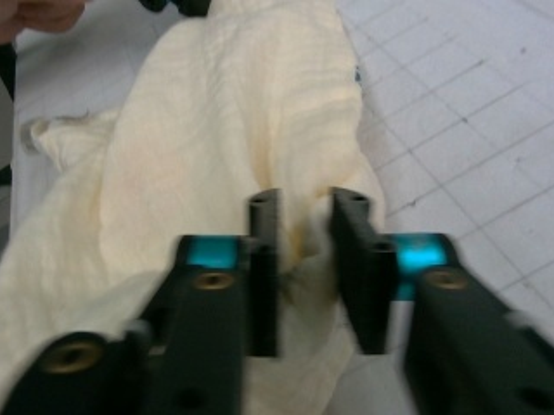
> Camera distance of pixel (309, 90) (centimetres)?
It's roughly 16 cm from the lens.
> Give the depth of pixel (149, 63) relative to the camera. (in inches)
8 in, roughly.
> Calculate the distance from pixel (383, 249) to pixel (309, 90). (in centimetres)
Close to 11 cm.
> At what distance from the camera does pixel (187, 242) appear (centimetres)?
Close to 8 cm.
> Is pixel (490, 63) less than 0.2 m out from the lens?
yes
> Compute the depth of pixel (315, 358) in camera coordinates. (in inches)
I'd estimate 4 in.
